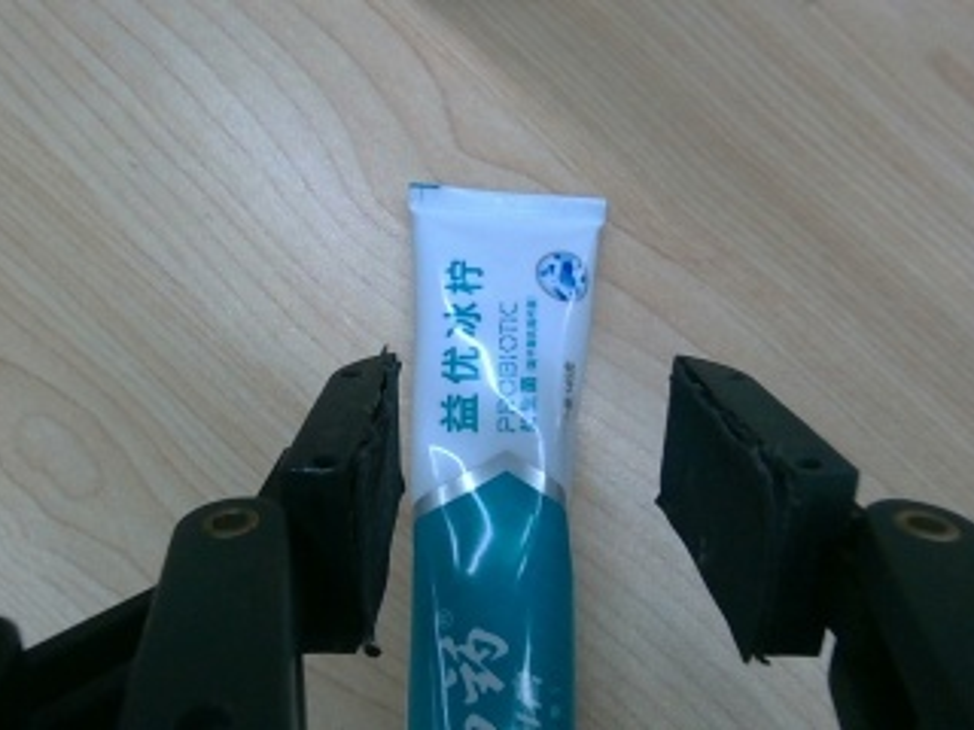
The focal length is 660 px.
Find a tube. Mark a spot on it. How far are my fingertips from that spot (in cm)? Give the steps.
Where the fingertips would meet: at (529, 403), depth ≈ 11.2 cm
Tube: at (494, 396), depth ≈ 13.6 cm
Forward = object depth − fingertip depth = 13.6 − 11.2 = 2.4 cm
Right of the fingertips ≈ -0.5 cm
Down from the fingertips ≈ 0.0 cm
Total distance = √(forward² + right² + down²) = √(2.4² + (-0.5)² + 0.0²) = 2.5 cm
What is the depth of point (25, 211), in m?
0.16
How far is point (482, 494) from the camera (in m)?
0.13
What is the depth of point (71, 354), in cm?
15.4
